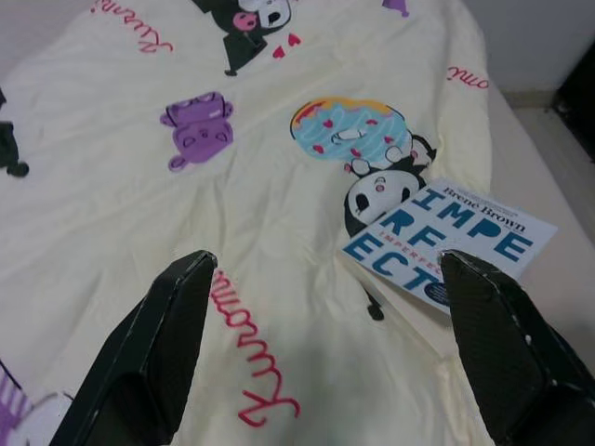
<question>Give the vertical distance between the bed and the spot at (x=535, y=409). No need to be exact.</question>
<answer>It's 25 centimetres up.</answer>
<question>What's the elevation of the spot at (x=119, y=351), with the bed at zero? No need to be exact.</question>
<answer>Its height is 25 centimetres.</answer>
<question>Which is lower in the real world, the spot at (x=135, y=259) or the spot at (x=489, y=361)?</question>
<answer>The spot at (x=135, y=259) is lower.</answer>
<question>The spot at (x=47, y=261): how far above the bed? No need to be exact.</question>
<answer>It's 0 centimetres up.</answer>
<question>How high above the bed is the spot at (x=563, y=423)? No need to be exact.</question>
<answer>It's 26 centimetres up.</answer>
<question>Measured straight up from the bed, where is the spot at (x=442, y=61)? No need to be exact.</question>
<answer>It's 3 centimetres up.</answer>
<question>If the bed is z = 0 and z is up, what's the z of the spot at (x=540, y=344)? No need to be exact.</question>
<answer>Its height is 26 centimetres.</answer>
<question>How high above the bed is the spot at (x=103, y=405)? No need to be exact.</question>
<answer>Its height is 25 centimetres.</answer>
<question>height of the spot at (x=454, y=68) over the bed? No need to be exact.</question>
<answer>It's 2 centimetres up.</answer>
